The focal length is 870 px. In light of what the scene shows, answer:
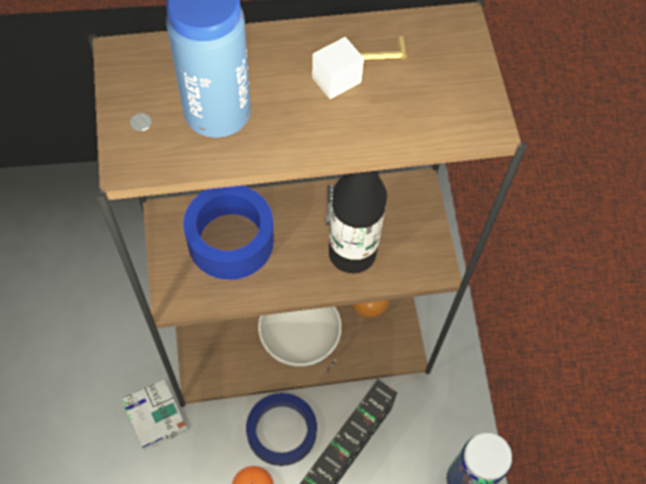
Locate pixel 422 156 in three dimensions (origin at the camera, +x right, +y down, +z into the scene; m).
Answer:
(0.089, -0.077, 0.789)

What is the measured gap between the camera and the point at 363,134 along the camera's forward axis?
0.80m

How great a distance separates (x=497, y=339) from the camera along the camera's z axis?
2.38m

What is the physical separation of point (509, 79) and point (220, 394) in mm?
1825

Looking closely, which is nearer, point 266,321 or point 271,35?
point 271,35

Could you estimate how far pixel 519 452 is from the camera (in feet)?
7.33

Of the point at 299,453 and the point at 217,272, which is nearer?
the point at 217,272

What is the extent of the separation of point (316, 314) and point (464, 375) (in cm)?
24.9

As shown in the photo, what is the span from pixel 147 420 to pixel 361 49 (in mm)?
684

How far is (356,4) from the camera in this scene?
1.24 m

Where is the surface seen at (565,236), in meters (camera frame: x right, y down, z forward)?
(0.703, -0.016, 2.534)

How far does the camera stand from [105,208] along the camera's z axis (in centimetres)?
77.8

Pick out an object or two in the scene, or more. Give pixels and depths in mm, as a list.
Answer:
- jar [210, 54]: 686 mm

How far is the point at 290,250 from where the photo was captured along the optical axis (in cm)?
108.1

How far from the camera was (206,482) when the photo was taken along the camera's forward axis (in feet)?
4.12

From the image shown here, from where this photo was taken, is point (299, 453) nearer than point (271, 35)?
No

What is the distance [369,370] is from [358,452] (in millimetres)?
137

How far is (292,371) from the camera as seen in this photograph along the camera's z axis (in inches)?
52.14
